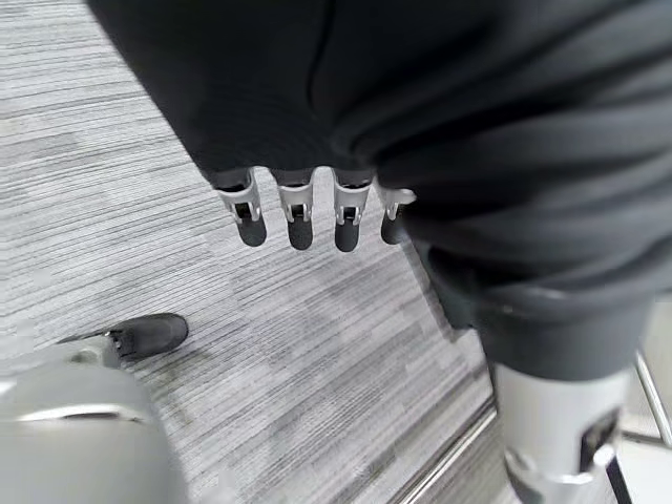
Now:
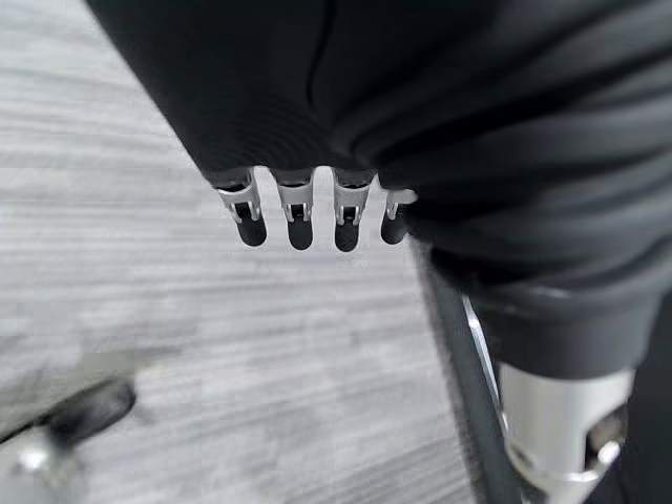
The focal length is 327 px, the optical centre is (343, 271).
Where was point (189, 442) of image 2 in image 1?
[129, 253]
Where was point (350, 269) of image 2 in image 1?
hidden
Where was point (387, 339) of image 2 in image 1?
hidden
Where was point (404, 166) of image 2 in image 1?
on the gripper
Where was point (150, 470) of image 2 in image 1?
[97, 281]
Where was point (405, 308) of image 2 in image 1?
hidden
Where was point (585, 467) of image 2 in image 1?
on the gripper
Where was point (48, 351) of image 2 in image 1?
out of view
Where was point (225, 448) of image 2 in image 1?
[169, 255]
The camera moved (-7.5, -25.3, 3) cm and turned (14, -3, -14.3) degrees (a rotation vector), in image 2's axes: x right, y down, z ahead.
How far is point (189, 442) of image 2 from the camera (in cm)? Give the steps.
Match in image 1: (129, 253)
Lens distortion: small
Without the rotation = (129, 253) rotated by (-14, 3, 14.3) degrees = (154, 283)
Shift in y = 283 - 442 = -159 px
Pixels from centre = 283 - 271 = 12 px
Depth = (focal length * move down - pixels from centre * move ahead) / shift = (327 * (-25.3) - 12 * 3) / (-159) = (-8273.1 - 36) / (-159) = -8309.1 / (-159) = 52.3 cm
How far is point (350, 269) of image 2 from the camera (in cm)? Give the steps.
Match in image 1: hidden, so can't triangulate
Depth by eye ≈ 71.0 cm
